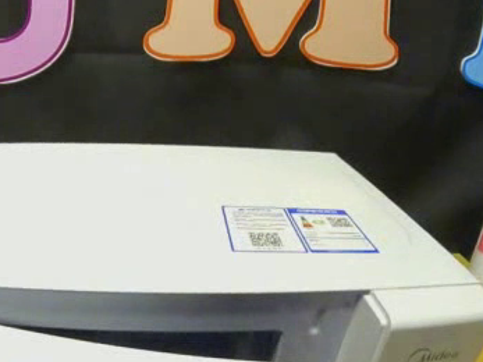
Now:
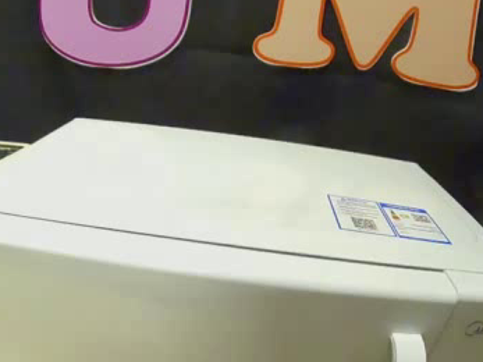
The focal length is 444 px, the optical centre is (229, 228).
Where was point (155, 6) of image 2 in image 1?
[36, 10]
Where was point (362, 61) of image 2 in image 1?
[267, 47]
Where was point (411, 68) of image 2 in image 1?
[322, 50]
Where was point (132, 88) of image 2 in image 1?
[21, 102]
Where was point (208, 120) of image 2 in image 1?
[104, 128]
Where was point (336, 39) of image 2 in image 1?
[235, 26]
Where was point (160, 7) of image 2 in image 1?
[42, 11]
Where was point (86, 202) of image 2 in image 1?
out of view
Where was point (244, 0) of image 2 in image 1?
out of view
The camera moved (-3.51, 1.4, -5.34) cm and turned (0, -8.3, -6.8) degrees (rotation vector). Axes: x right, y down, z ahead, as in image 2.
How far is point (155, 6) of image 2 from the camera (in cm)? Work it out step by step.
Match in image 1: (36, 10)
Lens distortion: too large to triangulate
Estimated depth ≈ 58.1 cm
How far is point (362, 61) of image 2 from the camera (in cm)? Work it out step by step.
Match in image 1: (267, 47)
Lens distortion: too large to triangulate
Estimated depth ≈ 56.6 cm
